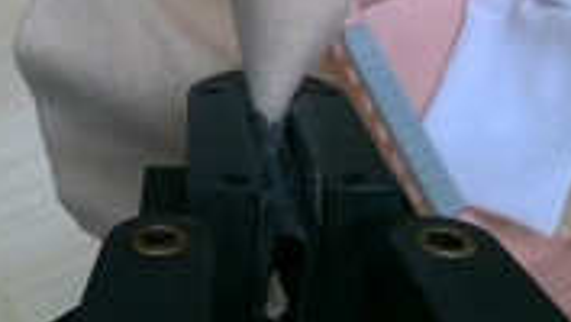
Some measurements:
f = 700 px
### how far is pixel <369, 159> from pixel <217, 101> in real life
Use m.
0.024

### how far is pixel <4, 313> from pixel <17, 291> in real life
Use m.
0.011

### how far is pixel <395, 85> from pixel <459, 313> in real life
Use m.
0.204

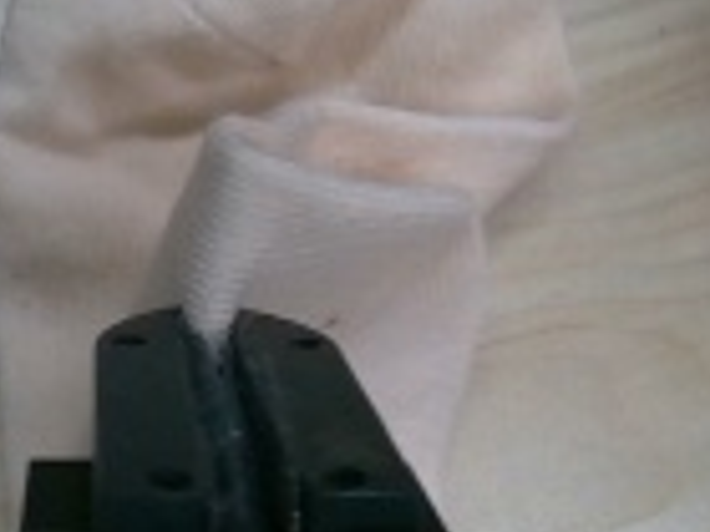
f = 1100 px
### how far is the pale peach sock at <281, 169> from pixel <347, 423> in real life
Use m.
0.037

### how far is pixel <641, 412> from pixel <27, 78> in real life
Use m.
0.097

### how far is pixel <271, 144> from pixel <474, 179> in real life
Use m.
0.030

